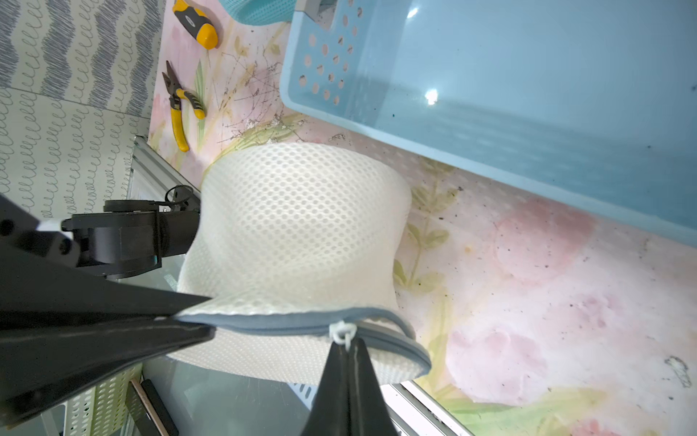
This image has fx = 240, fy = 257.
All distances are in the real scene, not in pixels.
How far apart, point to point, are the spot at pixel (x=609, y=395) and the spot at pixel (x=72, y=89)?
79.3cm
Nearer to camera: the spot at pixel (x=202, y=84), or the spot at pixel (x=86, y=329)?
the spot at pixel (x=86, y=329)
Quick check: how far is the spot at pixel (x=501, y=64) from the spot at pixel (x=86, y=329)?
27.4cm
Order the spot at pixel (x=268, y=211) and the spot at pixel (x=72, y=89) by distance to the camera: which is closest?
the spot at pixel (x=268, y=211)
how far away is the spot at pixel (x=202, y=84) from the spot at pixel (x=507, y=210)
46.1cm
